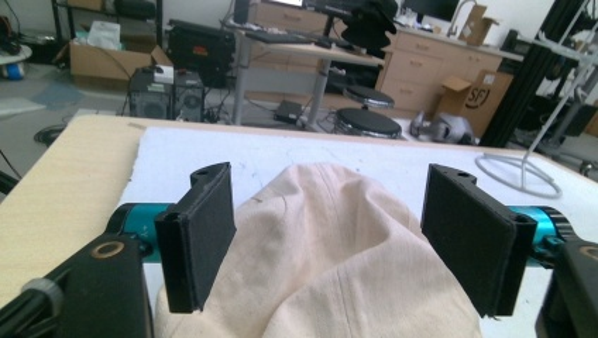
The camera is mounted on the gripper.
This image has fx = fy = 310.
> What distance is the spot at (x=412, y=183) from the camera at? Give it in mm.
423 mm from the camera.
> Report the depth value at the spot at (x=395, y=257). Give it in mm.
Estimated at 172 mm.
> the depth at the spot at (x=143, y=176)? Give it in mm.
Maybe 307 mm.
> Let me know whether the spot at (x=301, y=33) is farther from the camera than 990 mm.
yes
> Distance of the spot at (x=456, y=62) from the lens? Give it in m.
About 3.116 m.
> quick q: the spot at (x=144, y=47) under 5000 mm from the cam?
yes
